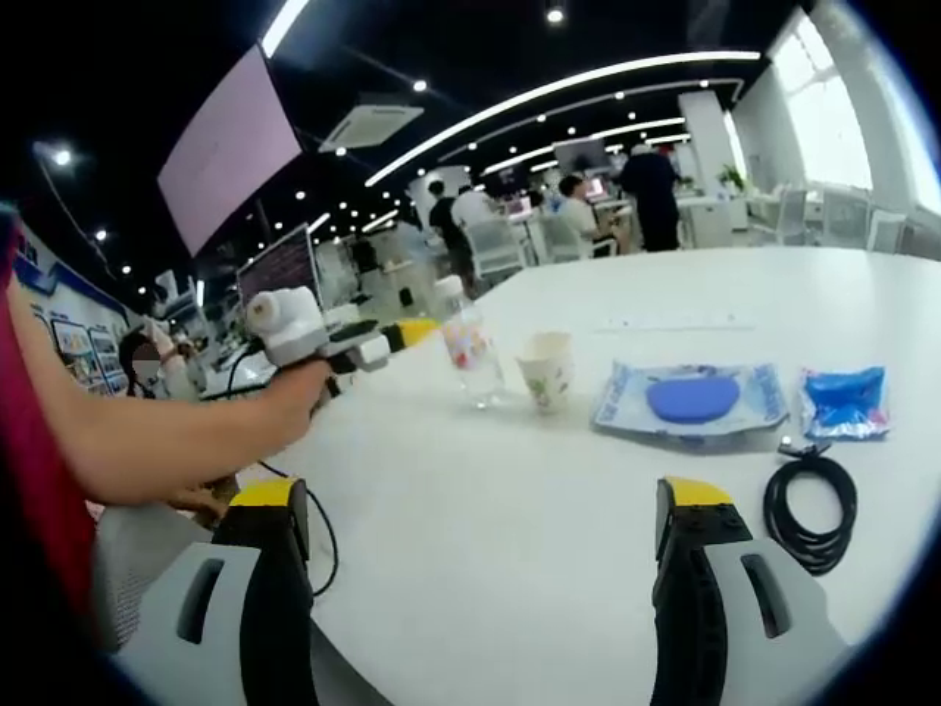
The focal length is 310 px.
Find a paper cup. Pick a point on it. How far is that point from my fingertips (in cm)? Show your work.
Where the fingertips would meet: at (503, 473), depth: about 12.8 cm
Paper cup: at (547, 366), depth: about 32.9 cm
Ahead = object depth - fingertip depth = 32.9 - 12.8 = 20.1 cm
Right of the fingertips: about 6.5 cm
Down from the fingertips: about -3.3 cm
Distance = sqrt(ahead^2 + right^2 + down^2) = sqrt(20.1^2 + 6.5^2 + (-3.3)^2) = 21.4 cm
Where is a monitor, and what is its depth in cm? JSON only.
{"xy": [240, 158], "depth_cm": 45.6}
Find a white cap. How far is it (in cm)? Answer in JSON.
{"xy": [446, 287], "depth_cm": 37.6}
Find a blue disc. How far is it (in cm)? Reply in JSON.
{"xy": [697, 400], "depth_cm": 25.9}
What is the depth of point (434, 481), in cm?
31.5
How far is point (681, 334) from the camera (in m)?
0.410
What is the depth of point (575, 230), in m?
2.346
